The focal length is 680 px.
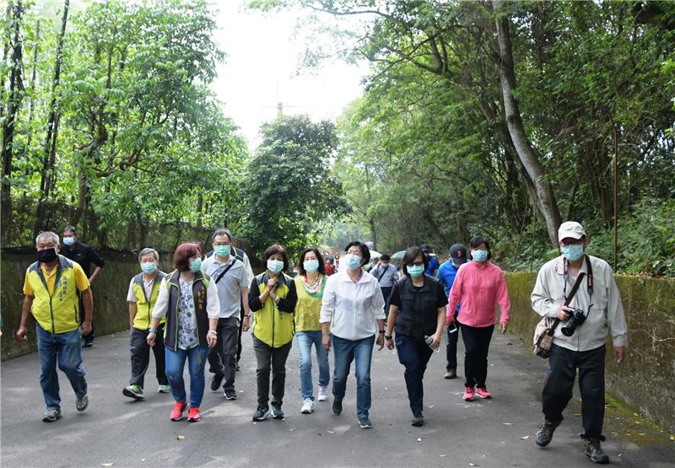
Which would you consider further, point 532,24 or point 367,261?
point 532,24

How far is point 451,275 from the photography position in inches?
393

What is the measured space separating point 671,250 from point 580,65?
5152 mm

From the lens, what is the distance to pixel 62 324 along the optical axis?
686cm

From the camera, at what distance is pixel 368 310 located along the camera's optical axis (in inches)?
273

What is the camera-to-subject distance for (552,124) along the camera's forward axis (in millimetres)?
16359

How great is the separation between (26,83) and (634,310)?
13596 millimetres

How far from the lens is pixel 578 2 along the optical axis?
481 inches

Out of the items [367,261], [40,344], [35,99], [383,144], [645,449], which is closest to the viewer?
[645,449]

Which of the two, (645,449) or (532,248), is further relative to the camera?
(532,248)

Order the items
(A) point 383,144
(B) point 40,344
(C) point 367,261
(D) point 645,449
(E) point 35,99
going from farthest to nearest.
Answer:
(A) point 383,144, (E) point 35,99, (C) point 367,261, (B) point 40,344, (D) point 645,449

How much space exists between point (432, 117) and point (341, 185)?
11.5m

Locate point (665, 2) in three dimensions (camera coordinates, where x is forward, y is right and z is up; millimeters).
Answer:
(9648, 4669, 3305)

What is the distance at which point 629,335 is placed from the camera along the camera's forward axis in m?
7.42

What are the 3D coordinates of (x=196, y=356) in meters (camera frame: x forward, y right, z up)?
(6.66, -1.39, -1.20)

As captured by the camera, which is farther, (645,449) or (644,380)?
(644,380)

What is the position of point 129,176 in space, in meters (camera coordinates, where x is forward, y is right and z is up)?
(15.23, -4.68, 1.29)

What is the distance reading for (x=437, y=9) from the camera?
1434 cm

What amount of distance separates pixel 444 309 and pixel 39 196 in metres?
10.0

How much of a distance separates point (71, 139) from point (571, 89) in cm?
1102

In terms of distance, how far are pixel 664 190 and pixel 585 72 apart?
8.67ft

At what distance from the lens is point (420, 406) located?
667 cm

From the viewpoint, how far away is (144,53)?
14102 millimetres
